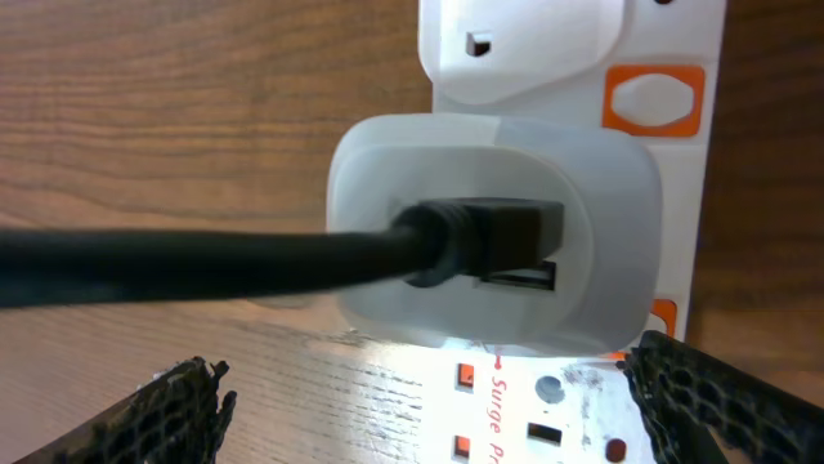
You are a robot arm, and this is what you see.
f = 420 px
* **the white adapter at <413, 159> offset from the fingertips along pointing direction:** 0.3 inches.
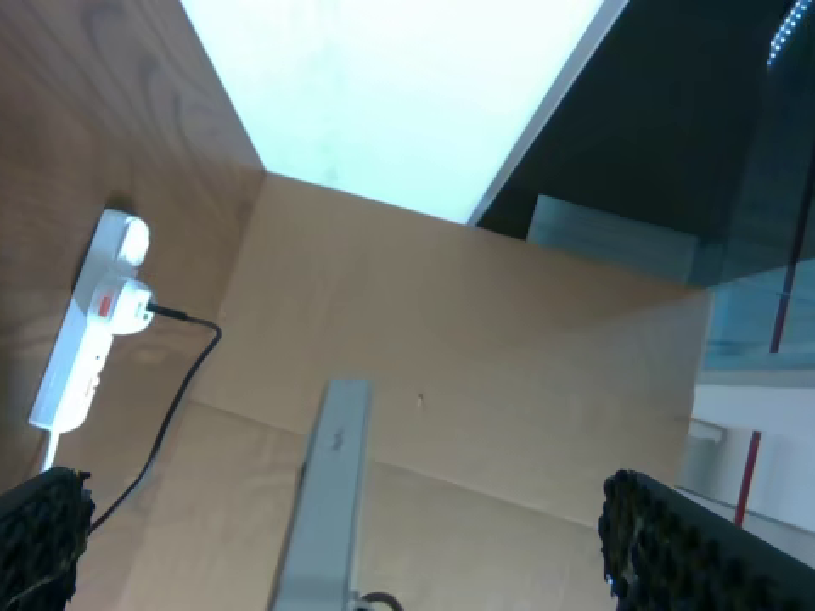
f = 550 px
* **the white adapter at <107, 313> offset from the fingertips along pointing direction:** 14.0 inches.
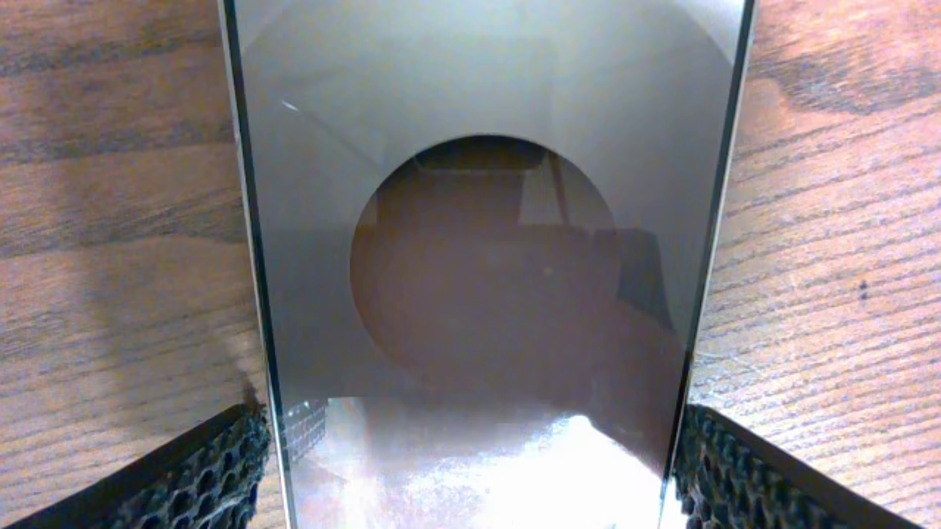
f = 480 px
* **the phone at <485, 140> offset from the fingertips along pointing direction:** 0.4 inches.
